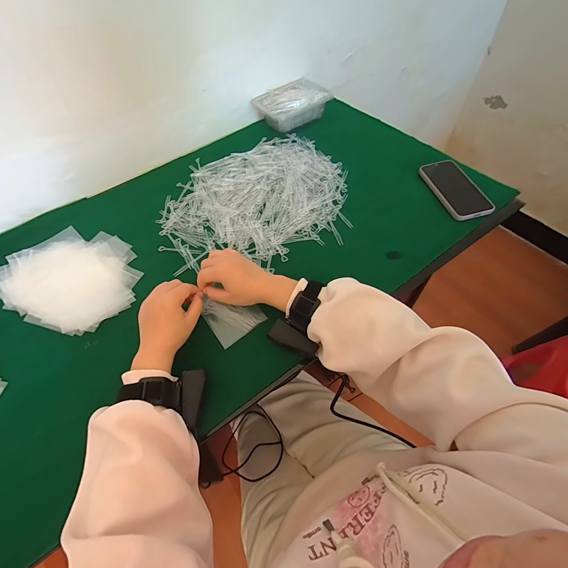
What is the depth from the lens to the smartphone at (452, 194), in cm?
58.1
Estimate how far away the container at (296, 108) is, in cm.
74.8
